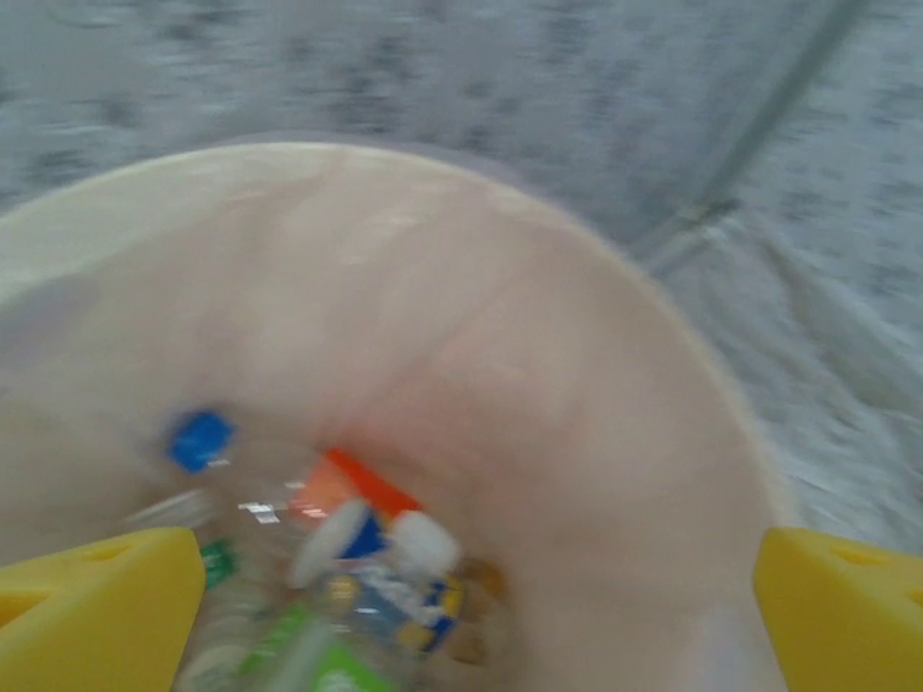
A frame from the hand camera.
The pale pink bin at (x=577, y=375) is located 145 mm from the end effector's fingertips.
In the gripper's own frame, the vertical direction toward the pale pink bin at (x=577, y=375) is down.
